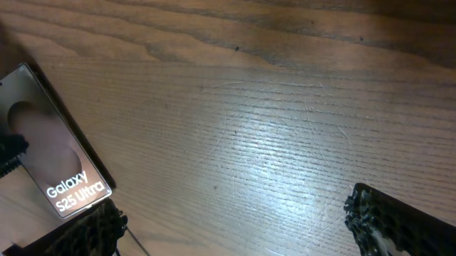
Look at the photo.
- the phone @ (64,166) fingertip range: 24.2 cm
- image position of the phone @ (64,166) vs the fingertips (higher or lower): higher
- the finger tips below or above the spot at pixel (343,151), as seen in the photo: below
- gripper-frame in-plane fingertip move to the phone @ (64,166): 18.1 cm left, 7.6 cm down
